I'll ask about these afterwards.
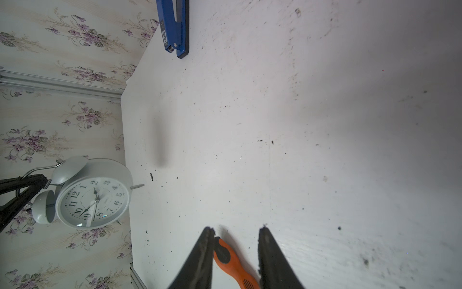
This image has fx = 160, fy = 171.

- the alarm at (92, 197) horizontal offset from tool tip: left 0.289 m
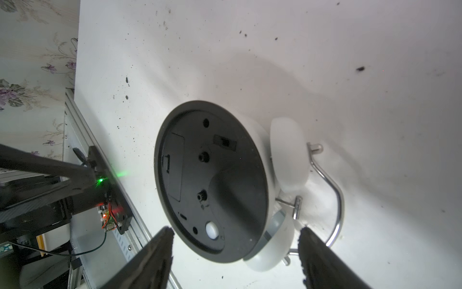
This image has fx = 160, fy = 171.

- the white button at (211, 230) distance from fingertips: 0.037 m
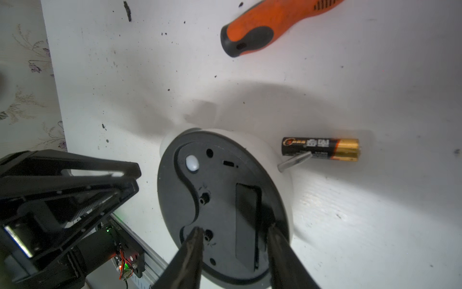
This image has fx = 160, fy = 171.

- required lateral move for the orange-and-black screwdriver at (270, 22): right
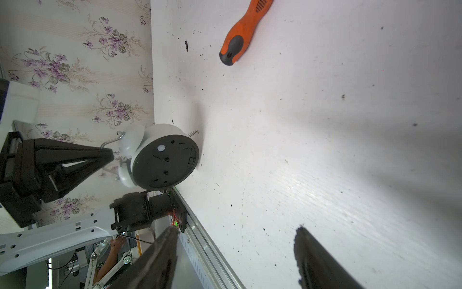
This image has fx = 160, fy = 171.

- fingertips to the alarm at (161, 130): 0.223 m
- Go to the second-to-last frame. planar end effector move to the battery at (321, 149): right 0.062 m, up 0.034 m
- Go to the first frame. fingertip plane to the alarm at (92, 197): 0.187 m
